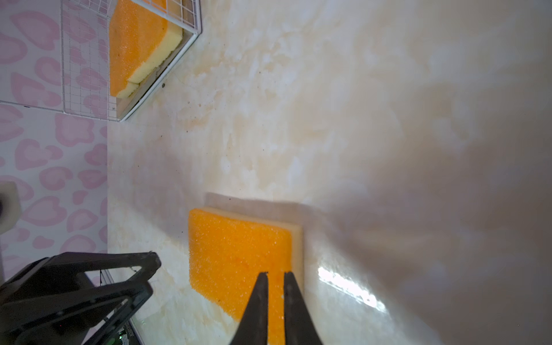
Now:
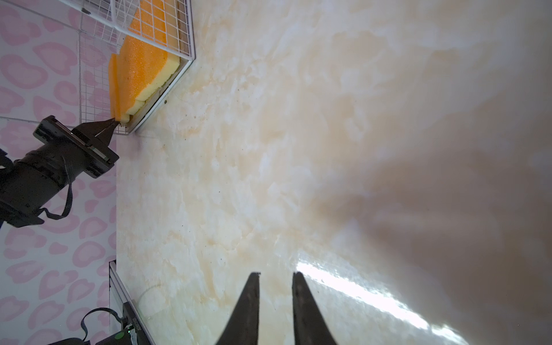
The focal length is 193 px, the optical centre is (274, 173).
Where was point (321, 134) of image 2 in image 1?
[388, 139]
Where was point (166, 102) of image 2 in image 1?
[163, 85]
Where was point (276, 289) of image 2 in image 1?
hidden
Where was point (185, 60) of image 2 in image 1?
[190, 34]
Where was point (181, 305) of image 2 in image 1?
[179, 320]
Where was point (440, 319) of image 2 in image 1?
out of view
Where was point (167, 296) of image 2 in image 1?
[163, 306]
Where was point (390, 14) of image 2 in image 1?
out of view
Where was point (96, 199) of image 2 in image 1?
[85, 190]
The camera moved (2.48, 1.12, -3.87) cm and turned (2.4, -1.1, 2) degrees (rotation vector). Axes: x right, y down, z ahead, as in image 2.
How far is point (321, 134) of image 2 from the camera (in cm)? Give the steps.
In image 1: (388, 139)
Lens distortion: small
Corrected for the turn = (388, 139) rotated by (-2.4, 1.1, -2) degrees = (391, 143)
Disparity in x = 391 - 321 = 70 px
Pixels from centre = 391 - 274 = 117 px
Depth = (focal length * move right - pixels from centre * move ahead) / disparity = (193 * 2.48 - 117 * (-3.87)) / 70 = (478.64 - (-452.79)) / 70 = 931.43 / 70 = 13.3 cm
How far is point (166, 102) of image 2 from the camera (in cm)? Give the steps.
In image 1: (163, 85)
Lens distortion: small, but non-square pixels can throw off triangulation
Estimated depth ≈ 30.6 cm
